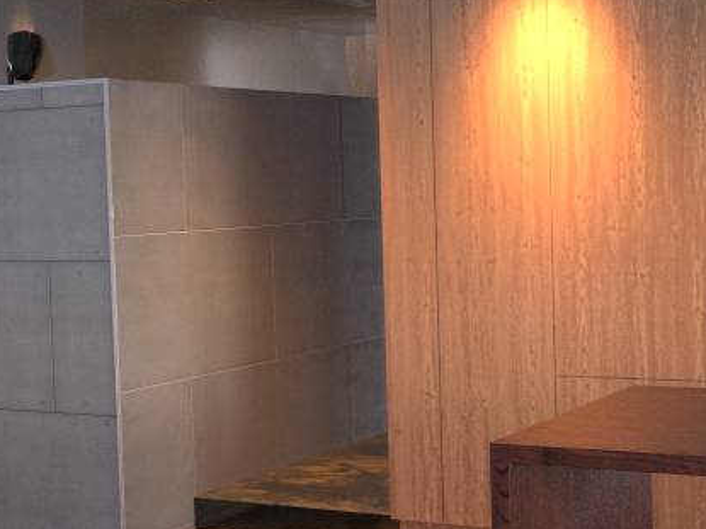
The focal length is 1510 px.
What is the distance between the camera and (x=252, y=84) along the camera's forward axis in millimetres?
8058

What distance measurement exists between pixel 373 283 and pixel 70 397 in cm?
243

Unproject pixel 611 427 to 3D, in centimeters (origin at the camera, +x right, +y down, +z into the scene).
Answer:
(71, 45, 411)

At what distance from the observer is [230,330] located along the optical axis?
7.53m

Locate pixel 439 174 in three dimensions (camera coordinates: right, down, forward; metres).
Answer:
(0.37, -0.39, 6.44)

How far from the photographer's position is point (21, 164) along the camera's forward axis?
274 inches

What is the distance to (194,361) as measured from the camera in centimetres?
727

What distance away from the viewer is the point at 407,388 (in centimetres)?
658

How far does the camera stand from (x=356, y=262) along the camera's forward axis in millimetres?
8633

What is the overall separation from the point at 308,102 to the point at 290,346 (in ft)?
4.34

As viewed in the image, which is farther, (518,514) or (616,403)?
(616,403)

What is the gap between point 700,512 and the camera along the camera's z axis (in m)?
5.96

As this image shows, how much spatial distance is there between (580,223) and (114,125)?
6.99ft

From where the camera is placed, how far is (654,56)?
594 centimetres

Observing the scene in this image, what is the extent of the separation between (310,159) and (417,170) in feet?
5.87

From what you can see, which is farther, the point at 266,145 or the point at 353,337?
the point at 353,337

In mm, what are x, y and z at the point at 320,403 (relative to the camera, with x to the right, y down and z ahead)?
(-177, 767, 8291)

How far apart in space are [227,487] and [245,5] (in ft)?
8.30

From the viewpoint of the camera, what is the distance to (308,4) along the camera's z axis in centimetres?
856

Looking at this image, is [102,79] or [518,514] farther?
[102,79]

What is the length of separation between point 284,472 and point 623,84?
2.92 meters

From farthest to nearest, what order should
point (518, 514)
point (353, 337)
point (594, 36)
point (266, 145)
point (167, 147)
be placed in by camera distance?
point (353, 337) > point (266, 145) > point (167, 147) > point (594, 36) > point (518, 514)

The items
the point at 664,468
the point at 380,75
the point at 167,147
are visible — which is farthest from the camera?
the point at 167,147
